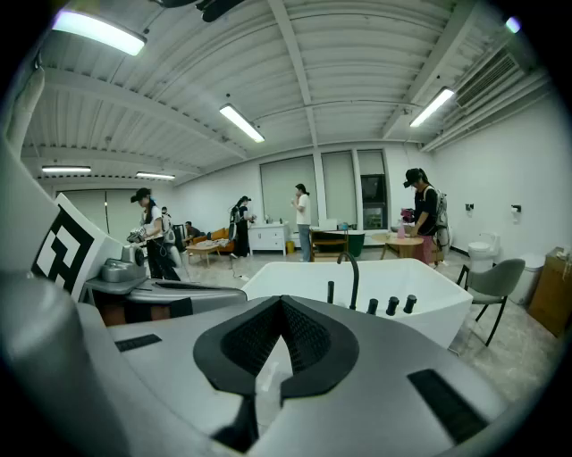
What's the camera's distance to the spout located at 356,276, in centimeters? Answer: Somewhere near 52.3 centimeters.
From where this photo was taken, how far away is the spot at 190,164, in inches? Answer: I'd estimate 133.9 inches.
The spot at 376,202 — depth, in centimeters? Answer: It's 309.4 centimeters away.
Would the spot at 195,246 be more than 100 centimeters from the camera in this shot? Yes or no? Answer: yes
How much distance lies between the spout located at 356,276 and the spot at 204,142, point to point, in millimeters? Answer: I get 3594 millimeters.
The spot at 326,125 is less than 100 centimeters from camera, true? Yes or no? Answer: no
